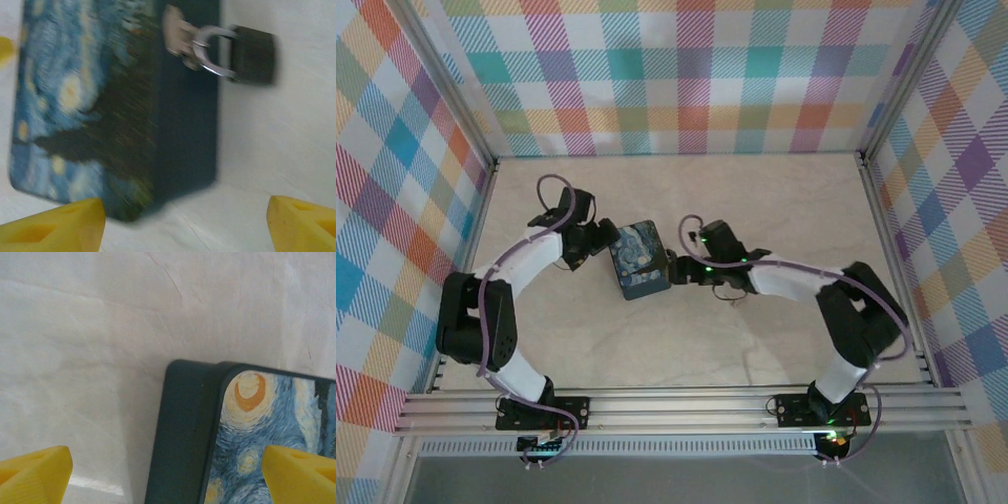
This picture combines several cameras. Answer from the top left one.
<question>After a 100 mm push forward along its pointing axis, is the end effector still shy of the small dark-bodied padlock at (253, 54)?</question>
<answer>no</answer>
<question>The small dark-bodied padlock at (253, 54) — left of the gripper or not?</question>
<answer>no</answer>
